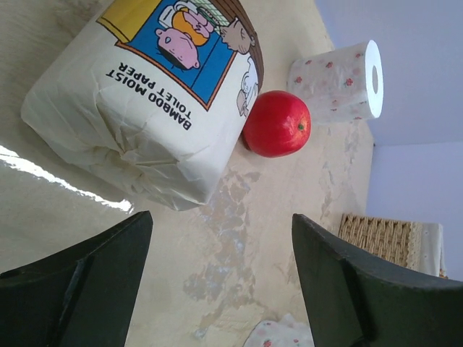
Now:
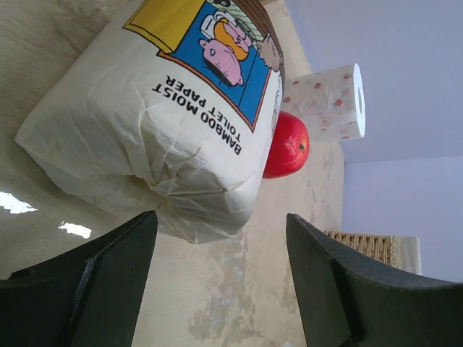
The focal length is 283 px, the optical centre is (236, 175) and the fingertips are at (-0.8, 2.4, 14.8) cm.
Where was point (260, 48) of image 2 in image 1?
[223, 32]
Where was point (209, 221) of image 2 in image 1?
[176, 188]
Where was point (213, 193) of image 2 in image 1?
[168, 163]
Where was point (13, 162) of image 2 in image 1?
[23, 135]
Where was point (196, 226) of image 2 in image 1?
[169, 193]
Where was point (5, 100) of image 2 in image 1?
[14, 85]
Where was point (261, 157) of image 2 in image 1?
[219, 133]
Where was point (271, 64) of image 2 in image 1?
[237, 47]
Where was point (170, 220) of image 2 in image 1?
[148, 187]
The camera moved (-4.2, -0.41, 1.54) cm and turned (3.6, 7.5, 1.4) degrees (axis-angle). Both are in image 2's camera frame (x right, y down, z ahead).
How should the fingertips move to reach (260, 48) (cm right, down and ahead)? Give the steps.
Match in image 1: (223, 32)
Lens distortion: small
Without the rotation = (223, 32) rotated by (-3.6, -7.5, -1.4) degrees = (183, 53)
Disparity in x = 183 - 260 = -77 px
Pixels from centre = 183 - 236 = -53 px
Depth = (focal length * move right - pixels from centre * move ahead) / disparity = (283 * (-4.2) - (-53) * 1.54) / (-77) = (-1188.6 - (-81.62)) / (-77) = -1106.98 / (-77) = 14.4 cm
Right of the camera = (x - centre x) * depth / focal length = (260 - 236) * 14.4 / 283 = 1.2 cm
Down from the camera = (y - centre y) * depth / focal length = (48 - 175) * 14.4 / 283 = -6.5 cm
Offset = (right, down, depth) - fingertips = (1.2, -6.5, 14.4) - (-0.8, 2.4, 14.8) = (2.0, -8.9, -0.4) cm
Is that point where the fingertips would close? no
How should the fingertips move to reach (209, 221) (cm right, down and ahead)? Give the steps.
Match in image 1: (176, 188)
Lens distortion: small
Without the rotation = (176, 188) rotated by (-3.6, -7.5, -1.4) degrees = (136, 209)
Disparity in x = 136 - 209 = -73 px
Pixels from centre = 136 - 236 = -100 px
Depth = (focal length * move right - pixels from centre * move ahead) / disparity = (283 * (-4.2) - (-100) * 1.54) / (-73) = (-1188.6 - (-154)) / (-73) = -1034.6 / (-73) = 14.2 cm
Right of the camera = (x - centre x) * depth / focal length = (209 - 236) * 14.2 / 283 = -1.4 cm
Down from the camera = (y - centre y) * depth / focal length = (221 - 175) * 14.2 / 283 = 2.3 cm
Offset = (right, down, depth) - fingertips = (-1.4, 2.3, 14.2) - (-0.8, 2.4, 14.8) = (-0.6, -0.1, -0.6) cm
Is that point where the fingertips would close? yes
